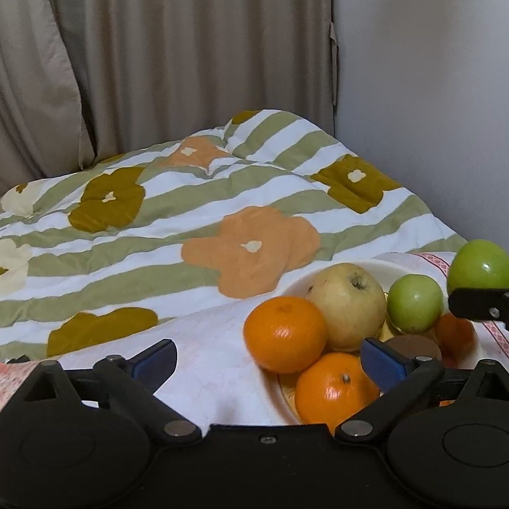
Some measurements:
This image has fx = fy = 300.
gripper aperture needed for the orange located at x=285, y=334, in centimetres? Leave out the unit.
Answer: 5.8
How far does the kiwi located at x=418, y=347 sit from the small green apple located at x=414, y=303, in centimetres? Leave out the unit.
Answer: 5.6
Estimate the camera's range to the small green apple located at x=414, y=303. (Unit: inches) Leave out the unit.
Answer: 9.1
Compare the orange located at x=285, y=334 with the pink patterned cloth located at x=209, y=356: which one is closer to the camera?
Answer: orange
